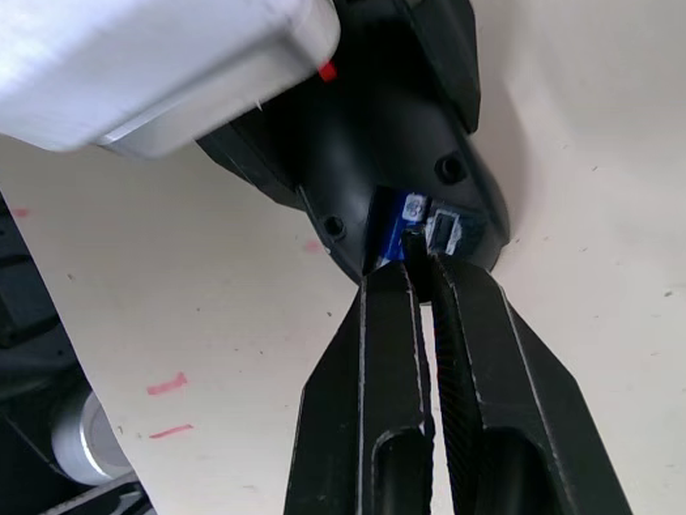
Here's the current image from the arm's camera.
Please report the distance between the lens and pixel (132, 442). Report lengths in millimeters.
237 mm.
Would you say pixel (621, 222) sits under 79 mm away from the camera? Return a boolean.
False
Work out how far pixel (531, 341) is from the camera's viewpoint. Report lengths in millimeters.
68 mm.
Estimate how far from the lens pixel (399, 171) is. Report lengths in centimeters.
14.7 cm.
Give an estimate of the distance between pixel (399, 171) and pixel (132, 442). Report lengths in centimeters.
18.0 cm.
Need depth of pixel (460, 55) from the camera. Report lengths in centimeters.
13.2 cm.
